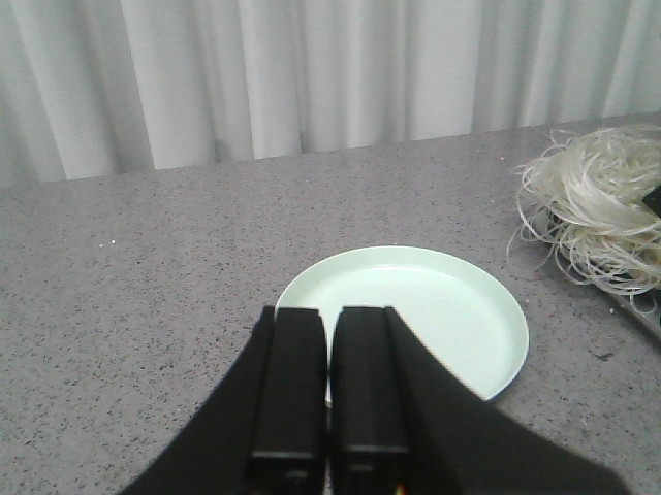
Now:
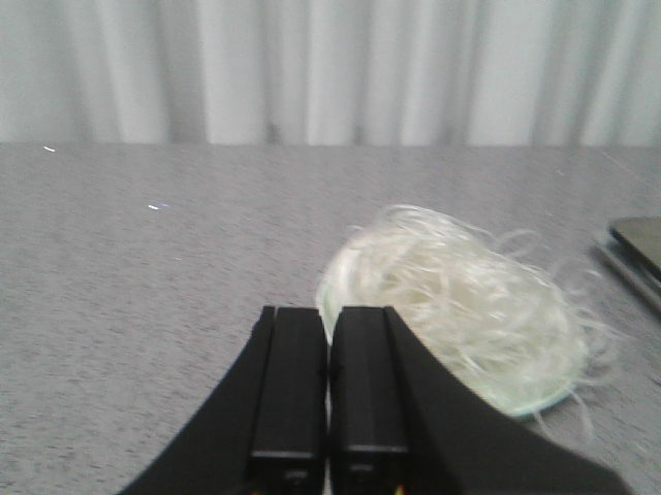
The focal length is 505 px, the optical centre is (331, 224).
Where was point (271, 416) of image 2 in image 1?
on the gripper
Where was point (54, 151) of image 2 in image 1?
out of view
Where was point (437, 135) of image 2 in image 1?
[381, 133]
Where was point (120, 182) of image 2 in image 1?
[64, 222]
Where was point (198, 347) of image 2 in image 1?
[157, 387]
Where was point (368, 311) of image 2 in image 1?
on the gripper
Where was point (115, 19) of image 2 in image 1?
[37, 56]
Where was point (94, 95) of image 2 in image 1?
[28, 134]
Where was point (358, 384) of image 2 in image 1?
on the gripper
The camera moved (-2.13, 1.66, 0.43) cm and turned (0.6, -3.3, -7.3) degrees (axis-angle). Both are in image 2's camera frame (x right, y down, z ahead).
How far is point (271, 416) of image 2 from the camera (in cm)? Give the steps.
In image 1: it moves with the camera, so can't triangulate
Estimated depth ≈ 7.9 cm
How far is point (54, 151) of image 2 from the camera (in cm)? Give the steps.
In image 1: out of view, so can't triangulate
Estimated depth ≈ 65.2 cm
